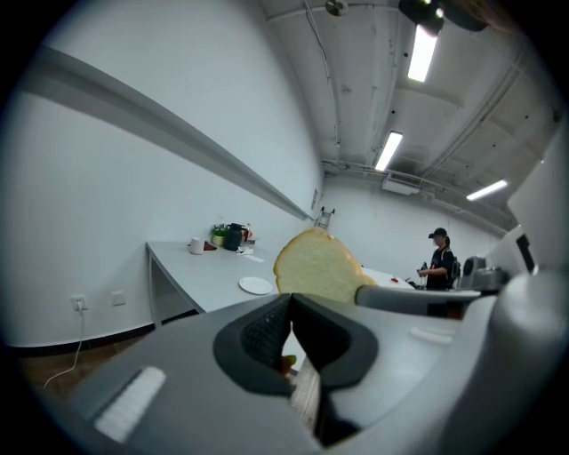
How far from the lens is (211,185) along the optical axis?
3.053ft

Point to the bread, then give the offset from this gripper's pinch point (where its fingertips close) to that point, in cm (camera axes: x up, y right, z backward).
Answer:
[316,267], offset (0.8, 2.7, -3.9)

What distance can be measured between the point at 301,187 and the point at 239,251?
1647 millimetres

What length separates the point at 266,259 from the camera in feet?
3.31

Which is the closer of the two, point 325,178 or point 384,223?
point 384,223

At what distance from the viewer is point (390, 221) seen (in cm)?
302.1

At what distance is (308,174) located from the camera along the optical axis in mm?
2427

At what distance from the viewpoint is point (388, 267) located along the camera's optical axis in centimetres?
292.7

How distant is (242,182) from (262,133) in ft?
1.64

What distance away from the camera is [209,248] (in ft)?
2.80

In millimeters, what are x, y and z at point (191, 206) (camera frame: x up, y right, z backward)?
(153, -667, -832)

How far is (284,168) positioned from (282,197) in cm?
47.4

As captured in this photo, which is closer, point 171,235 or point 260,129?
point 171,235

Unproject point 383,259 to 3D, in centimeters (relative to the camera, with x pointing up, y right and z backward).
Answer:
(-80.8, 254.3, -299.5)

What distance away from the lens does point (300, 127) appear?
5.522 feet

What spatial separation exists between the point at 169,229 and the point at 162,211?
128 mm

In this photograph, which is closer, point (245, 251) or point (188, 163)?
point (188, 163)

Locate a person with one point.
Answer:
[439, 263]

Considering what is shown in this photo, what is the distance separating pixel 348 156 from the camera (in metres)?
2.86
